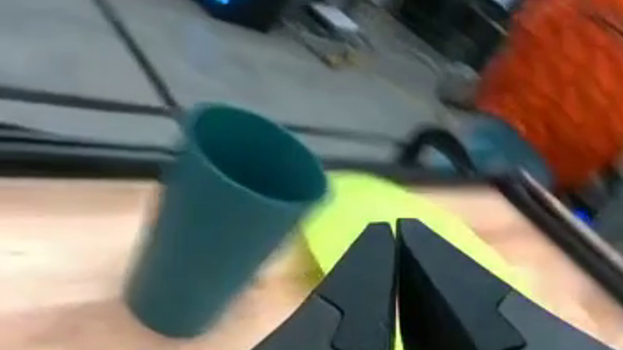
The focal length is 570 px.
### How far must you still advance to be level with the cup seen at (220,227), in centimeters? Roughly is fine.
13 cm

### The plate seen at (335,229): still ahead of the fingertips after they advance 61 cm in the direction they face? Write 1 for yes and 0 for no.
0

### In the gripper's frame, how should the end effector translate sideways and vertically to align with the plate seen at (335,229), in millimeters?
Left 15 mm; down 160 mm

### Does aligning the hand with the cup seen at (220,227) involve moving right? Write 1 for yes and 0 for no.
0

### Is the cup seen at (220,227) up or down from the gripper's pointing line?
Down

